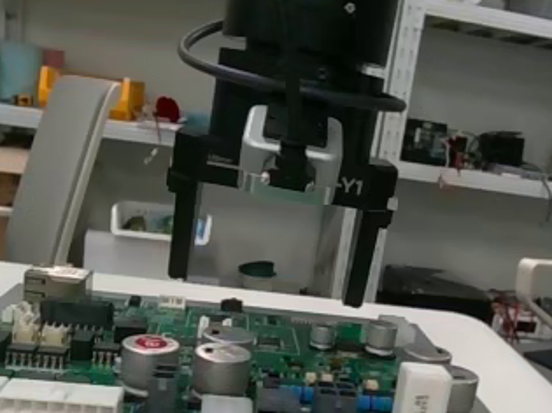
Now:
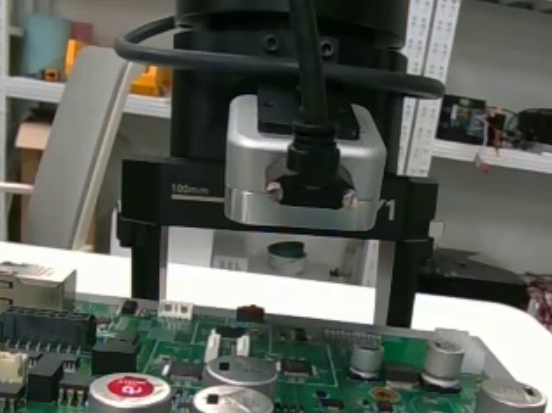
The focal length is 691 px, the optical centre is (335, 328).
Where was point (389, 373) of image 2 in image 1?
[340, 346]
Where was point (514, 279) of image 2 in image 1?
[478, 295]
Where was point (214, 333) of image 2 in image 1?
[204, 317]
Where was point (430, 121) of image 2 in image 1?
[394, 143]
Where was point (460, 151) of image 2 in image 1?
[423, 172]
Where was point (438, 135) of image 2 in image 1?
[403, 157]
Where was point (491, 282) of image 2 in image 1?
[456, 298]
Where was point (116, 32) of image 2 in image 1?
[87, 58]
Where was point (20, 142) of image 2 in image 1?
out of view
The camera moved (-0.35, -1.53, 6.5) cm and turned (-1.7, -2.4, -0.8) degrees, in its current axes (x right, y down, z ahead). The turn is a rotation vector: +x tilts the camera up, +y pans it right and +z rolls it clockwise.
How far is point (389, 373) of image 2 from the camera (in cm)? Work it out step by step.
Same point in image 1: (340, 346)
Lens distortion: small
With the camera's turn undone = (340, 346) rotated by (1.7, 2.4, 0.8) degrees = (369, 326)
Parallax in y = 326 - 373 = -47 px
Pixels from centre = 326 - 328 = -2 px
Depth = (focal length * move down - pixels from centre * move ahead) / parallax = (691 * (-1.53) - (-2) * 6.5) / (-47) = (-1057.23 - (-13)) / (-47) = -1044.23 / (-47) = 22.2 cm
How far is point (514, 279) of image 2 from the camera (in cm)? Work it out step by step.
Same point in image 1: (478, 295)
Lens distortion: small
With the camera's turn undone = (478, 295) rotated by (1.7, 2.4, 0.8) degrees = (509, 276)
Parallax in x = 509 - 514 = -5 px, too small to triangulate
Estimated depth: about 277.4 cm
